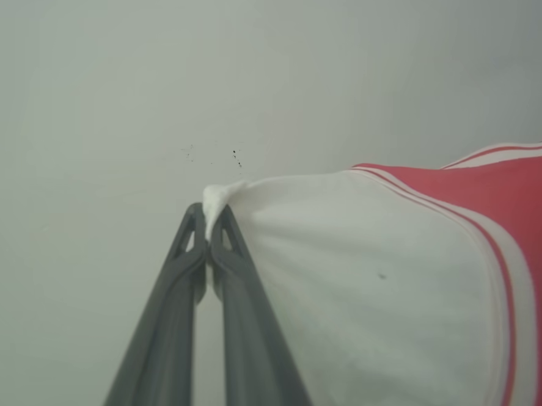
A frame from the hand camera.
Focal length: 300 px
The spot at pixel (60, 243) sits 48.6 centimeters from the camera.
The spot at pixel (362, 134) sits 65.8 centimeters from the camera.
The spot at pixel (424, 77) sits 70.3 centimeters from the camera.
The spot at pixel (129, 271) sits 52.1 centimeters from the camera.
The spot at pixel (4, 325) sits 45.9 centimeters from the camera.
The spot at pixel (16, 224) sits 46.5 centimeters from the camera.
